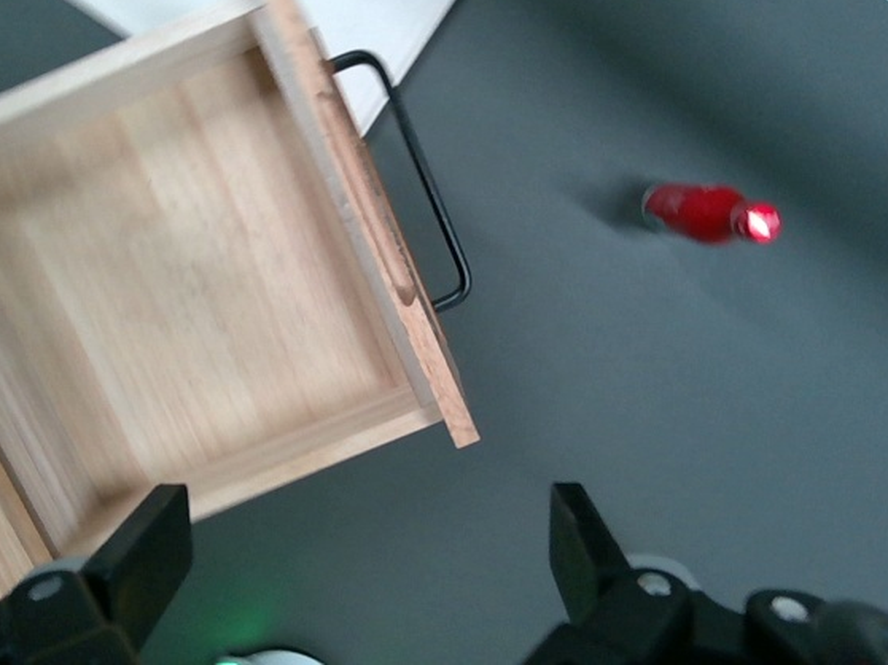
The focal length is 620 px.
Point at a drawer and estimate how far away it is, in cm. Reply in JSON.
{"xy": [156, 260], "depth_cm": 44.4}
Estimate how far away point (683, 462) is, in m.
0.683
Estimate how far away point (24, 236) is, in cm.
44.0
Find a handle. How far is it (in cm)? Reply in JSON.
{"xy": [354, 59], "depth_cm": 36.4}
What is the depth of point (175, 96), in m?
0.425
